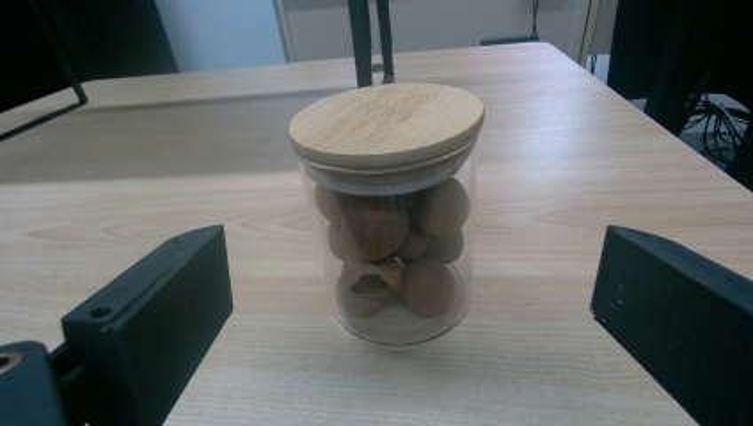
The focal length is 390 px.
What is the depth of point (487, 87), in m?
0.427
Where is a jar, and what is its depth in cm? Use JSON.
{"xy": [382, 137], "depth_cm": 12.2}
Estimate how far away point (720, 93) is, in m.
1.319
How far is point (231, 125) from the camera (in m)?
0.399
